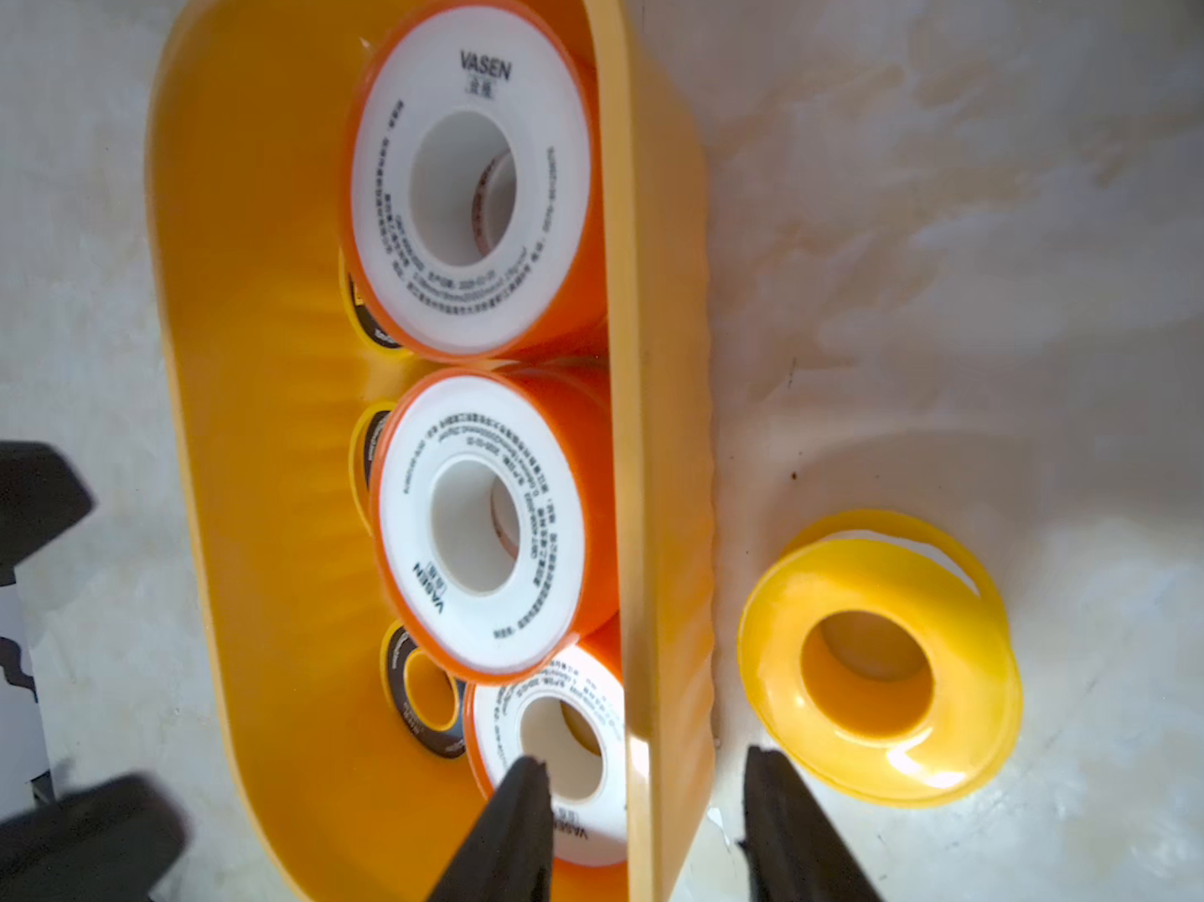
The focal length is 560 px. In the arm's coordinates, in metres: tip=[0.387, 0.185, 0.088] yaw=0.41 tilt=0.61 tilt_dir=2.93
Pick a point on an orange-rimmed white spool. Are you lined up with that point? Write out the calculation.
Orange-rimmed white spool: at (534, 449)
Where the gripper would land if it went straight down: (748, 670)
Gap right in the image ≈ -0.040 m
Gap up in the image ≈ 0.050 m
Image right, in the arm's axes = (cos(yaw), sin(yaw)) = (cos(0.41), sin(0.41)) = (0.917, 0.399)
Image up, in the arm's axes = (-sin(yaw), cos(yaw)) = (-0.399, 0.917)
Move = gap right × image right + gap up × image up = -0.040 × (0.917, 0.399) + 0.050 × (-0.399, 0.917) = (-0.057, 0.030) m
New position = tip + move = (0.387, 0.185) + (-0.057, 0.030) = (0.330, 0.215) m
Distance to move = √((-0.057)² + 0.030²) = 0.064 m
Lined up (within 0.02 m)? 0.064 ≥ 0.02, so no
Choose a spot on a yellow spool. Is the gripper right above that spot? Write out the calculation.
Yellow spool: at (903, 735)
Where the gripper would land if it went straight down: (748, 670)
Gap right in the image ≈ 0.034 m
Gap up in the image ≈ -0.006 m
Image right, in the arm's axes = (cos(yaw), sin(yaw)) = (cos(0.41), sin(0.41)) = (0.917, 0.399)
Image up, in the arm's axes = (-sin(yaw), cos(yaw)) = (-0.399, 0.917)
Move = gap right × image right + gap up × image up = 0.034 × (0.917, 0.399) + (-0.006) × (-0.399, 0.917) = (0.034, 0.008) m
New position = tip + move = (0.387, 0.185) + (0.034, 0.008) = (0.421, 0.193) m
Distance to move = √(0.034² + 0.008²) = 0.035 m
Lined up (within 0.02 m)? 0.035 ≥ 0.02, so no
